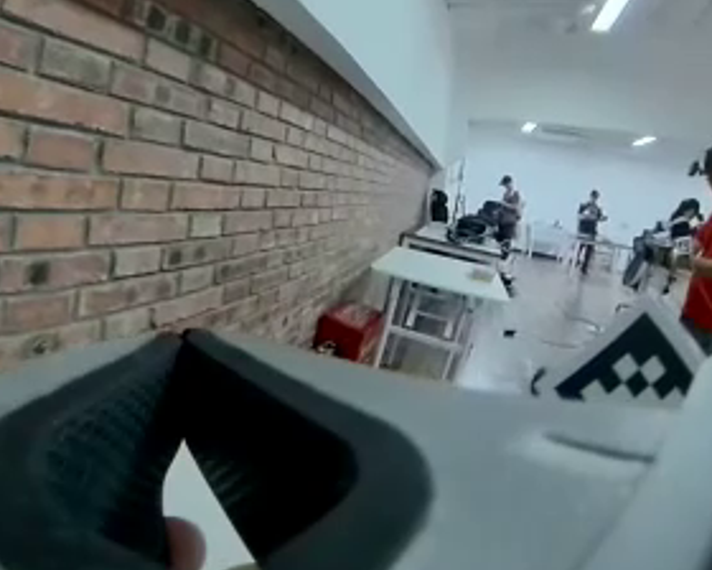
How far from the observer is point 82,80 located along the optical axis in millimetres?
355

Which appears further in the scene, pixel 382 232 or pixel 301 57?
pixel 382 232

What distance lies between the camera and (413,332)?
1.869 meters

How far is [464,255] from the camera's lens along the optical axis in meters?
3.118

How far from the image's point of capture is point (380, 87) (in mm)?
1218

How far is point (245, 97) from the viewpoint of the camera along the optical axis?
2.418 feet

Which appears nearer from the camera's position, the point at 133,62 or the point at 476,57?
the point at 133,62

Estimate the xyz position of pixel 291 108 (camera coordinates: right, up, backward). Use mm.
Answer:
(-149, 462, -954)

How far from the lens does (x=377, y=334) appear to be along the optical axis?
6.329 ft

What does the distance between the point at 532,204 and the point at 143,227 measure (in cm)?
568.8

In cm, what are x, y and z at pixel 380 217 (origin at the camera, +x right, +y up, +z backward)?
(15.3, 39.4, -241.8)

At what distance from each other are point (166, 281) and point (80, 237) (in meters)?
0.234

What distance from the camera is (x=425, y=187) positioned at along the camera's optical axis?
14.621 feet

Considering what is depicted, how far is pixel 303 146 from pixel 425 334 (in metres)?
1.103

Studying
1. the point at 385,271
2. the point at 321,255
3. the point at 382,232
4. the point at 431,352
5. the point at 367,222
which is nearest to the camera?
the point at 321,255

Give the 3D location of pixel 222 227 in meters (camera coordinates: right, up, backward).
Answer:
(-0.280, 0.115, -0.802)

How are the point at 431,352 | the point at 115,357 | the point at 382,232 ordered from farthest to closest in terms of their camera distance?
the point at 431,352, the point at 382,232, the point at 115,357

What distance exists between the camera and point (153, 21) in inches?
16.86

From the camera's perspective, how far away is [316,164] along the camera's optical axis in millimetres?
1222

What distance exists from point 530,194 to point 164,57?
5.614m

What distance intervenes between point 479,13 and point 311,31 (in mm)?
3444

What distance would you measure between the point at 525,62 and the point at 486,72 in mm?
433

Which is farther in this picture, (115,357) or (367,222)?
(367,222)
